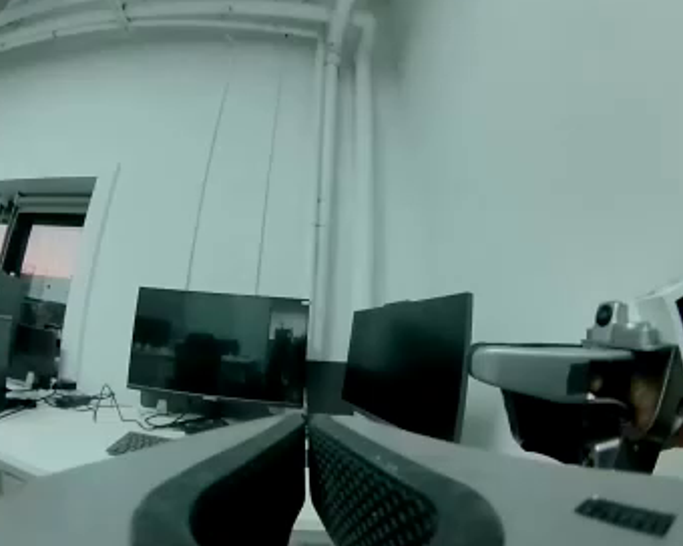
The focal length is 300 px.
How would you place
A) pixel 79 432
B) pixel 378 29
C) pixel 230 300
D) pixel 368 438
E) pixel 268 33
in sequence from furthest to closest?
pixel 378 29 > pixel 268 33 > pixel 230 300 > pixel 79 432 > pixel 368 438

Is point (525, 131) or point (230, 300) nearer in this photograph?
point (525, 131)

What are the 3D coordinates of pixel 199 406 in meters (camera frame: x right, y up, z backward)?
(-0.504, -0.492, -0.971)

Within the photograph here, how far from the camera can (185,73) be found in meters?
1.441

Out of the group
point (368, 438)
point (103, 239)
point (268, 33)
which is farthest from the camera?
point (268, 33)

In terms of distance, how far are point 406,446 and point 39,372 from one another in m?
1.525

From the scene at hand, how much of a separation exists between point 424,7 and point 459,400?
1.921 m

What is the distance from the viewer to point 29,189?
3.937ft

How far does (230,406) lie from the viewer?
39.14 inches

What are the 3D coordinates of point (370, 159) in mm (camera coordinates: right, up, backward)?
(145, 539, -1395)

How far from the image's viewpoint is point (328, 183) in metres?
1.335

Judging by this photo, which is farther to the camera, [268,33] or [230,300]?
[268,33]

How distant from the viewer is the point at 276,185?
1365mm

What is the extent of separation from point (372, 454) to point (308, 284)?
3.714ft

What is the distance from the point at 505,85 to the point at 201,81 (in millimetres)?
1531

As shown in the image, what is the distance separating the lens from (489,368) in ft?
0.562

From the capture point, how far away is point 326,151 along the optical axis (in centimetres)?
137.4

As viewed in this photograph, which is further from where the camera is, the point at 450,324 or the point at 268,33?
the point at 268,33

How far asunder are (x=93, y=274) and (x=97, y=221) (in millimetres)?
256

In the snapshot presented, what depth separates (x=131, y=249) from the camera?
3.835 ft

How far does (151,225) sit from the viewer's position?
3.972 feet

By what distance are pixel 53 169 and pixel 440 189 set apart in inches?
77.34

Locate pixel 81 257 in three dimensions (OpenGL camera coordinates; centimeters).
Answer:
(-118.4, 7.0, -109.1)
